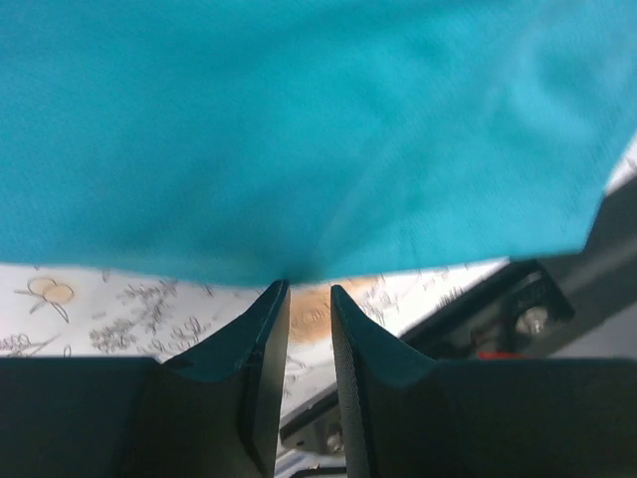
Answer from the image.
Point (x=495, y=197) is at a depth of 16 cm.
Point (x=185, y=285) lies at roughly 16 cm from the camera.
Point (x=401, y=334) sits 21 cm from the camera.
